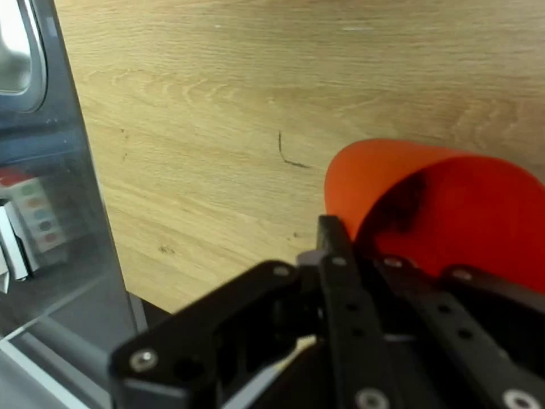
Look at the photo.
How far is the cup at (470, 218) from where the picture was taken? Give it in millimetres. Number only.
197
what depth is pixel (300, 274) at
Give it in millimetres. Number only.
124
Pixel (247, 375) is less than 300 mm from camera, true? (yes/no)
Yes.
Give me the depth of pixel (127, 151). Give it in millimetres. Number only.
475
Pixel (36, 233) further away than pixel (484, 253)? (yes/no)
Yes.
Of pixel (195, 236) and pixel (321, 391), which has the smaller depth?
pixel (321, 391)
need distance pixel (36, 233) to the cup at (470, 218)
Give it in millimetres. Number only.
766
